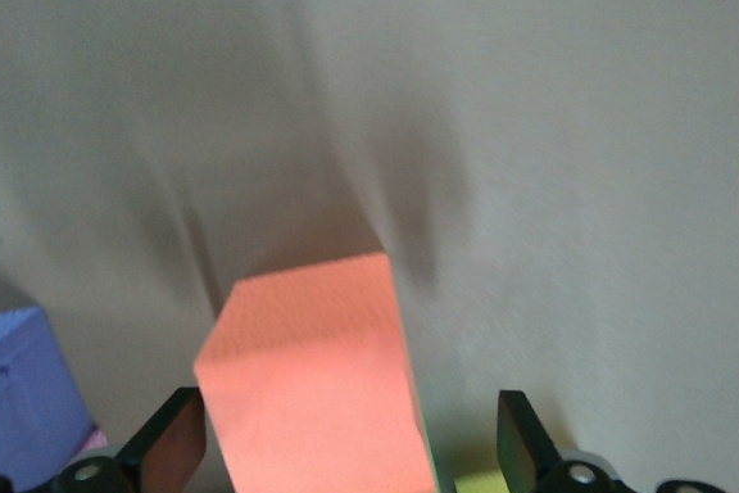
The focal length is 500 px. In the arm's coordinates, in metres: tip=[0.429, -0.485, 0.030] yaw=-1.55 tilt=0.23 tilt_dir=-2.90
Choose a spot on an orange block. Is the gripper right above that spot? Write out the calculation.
Orange block: at (314, 398)
Going straight down, the gripper lands at: (351, 418)
Gap right in the picture ≈ -0.008 m
Gap up in the picture ≈ 0.024 m
Picture right, in the arm's axes = (cos(yaw), sin(yaw)) = (cos(-1.55), sin(-1.55)) = (0.021, -1.000)
Picture up, in the arm's axes = (-sin(yaw), cos(yaw)) = (1.000, 0.021)
Move = gap right × picture right + gap up × picture up = -0.008 × (0.021, -1.000) + 0.024 × (1.000, 0.021) = (0.024, 0.009) m
New position = tip + move = (0.429, -0.485) + (0.024, 0.009) = (0.453, -0.476) m
Length of the move = √(0.024² + 0.009²) = 0.026 m
Lined up (within 0.02 m)? 0.026 ≥ 0.02, so no
